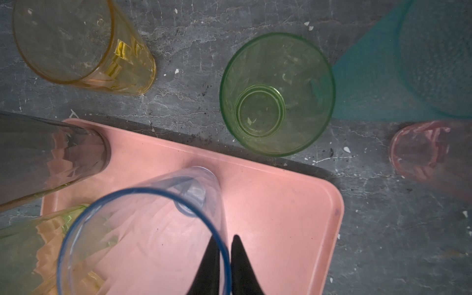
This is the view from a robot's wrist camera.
from the fingertips to the short green tumbler, what's the x, y, z offset in cm? axes are x right, y down, z forward.
=> (7.2, -10.3, 10.5)
